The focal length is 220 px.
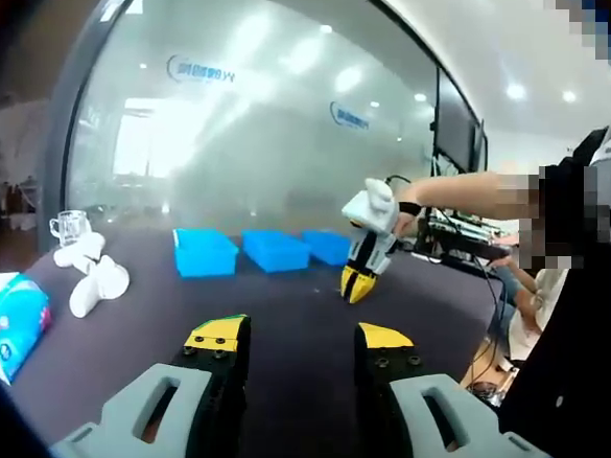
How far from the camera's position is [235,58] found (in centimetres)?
55.2

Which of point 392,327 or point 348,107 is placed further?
point 348,107

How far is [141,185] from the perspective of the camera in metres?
0.511

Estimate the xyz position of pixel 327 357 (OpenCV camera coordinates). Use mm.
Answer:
(25, 148, 224)

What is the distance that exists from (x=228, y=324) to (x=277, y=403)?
12.4 centimetres

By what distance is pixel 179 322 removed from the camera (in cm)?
23.1

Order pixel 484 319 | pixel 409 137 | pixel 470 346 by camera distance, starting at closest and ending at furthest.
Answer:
pixel 470 346, pixel 484 319, pixel 409 137

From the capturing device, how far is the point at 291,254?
19.07 inches

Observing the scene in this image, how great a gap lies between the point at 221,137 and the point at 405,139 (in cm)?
104.8

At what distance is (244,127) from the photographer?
25.62 inches

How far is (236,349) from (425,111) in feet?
5.599

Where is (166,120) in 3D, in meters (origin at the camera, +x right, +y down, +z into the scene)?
(-0.414, -0.322, 0.503)

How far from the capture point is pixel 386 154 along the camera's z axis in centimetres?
107.7

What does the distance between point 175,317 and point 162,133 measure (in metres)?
0.544

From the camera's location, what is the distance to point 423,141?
4.180 feet

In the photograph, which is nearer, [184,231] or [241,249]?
[184,231]

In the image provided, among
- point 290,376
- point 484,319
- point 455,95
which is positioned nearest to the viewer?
point 290,376

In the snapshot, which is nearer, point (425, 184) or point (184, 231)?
point (425, 184)

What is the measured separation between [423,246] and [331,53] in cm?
92.9

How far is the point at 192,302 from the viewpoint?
284 mm

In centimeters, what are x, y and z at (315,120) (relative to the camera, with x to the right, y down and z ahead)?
(4.1, -42.6, 79.6)

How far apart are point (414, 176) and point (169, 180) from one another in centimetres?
133.3

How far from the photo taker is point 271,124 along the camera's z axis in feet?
2.297
